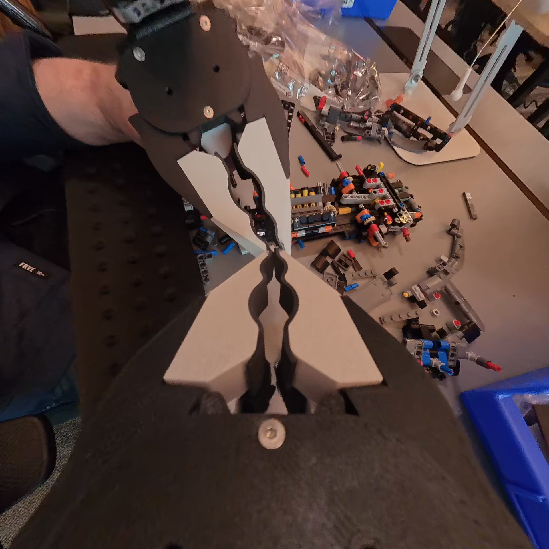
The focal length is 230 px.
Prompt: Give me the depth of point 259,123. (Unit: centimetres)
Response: It's roughly 15 cm from the lens.

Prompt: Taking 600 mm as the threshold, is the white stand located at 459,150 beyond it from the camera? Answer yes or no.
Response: No.

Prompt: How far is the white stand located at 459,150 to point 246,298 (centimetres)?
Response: approx 47 cm

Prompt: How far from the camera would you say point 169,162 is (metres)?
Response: About 0.15 m.

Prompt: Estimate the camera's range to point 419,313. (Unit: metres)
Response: The depth is 0.23 m.

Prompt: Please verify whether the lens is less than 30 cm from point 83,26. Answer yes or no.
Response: No.

